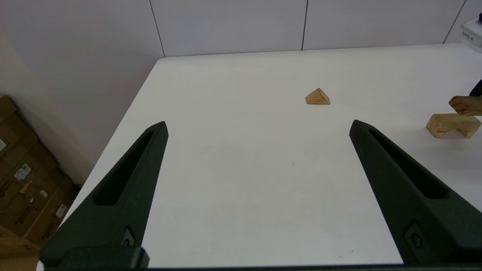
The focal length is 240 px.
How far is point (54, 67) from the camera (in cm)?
73.0
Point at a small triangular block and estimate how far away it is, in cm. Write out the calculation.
Pixel: (317, 98)
Edges: (306, 96), (327, 96)
Size in pixels = 327 - 306 = 21 px
Physical size ~ 4.1 cm
Depth = focal length * physical size / size in pixels = 240 * 4.1 / 21 = 46.9 cm
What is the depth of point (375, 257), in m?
0.270
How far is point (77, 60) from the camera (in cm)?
71.2
